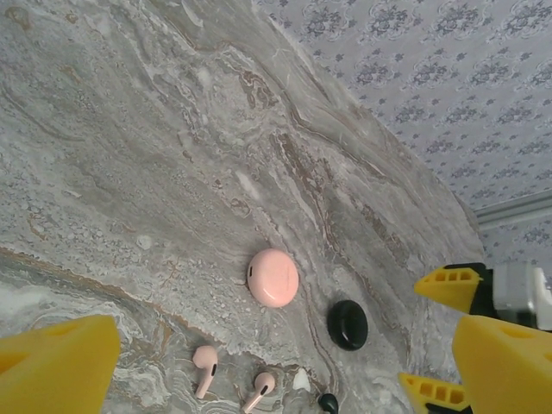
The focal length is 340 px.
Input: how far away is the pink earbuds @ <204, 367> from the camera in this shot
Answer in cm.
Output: Approx. 22.9 centimetres
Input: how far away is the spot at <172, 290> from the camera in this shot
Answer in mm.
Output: Approx. 238 millimetres
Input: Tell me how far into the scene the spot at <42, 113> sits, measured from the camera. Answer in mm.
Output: Approx. 212 millimetres
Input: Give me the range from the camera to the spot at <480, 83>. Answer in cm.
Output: Approx. 52.3 centimetres
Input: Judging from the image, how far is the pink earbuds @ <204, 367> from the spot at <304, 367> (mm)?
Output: Approx. 106 millimetres
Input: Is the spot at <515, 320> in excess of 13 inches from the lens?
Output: No
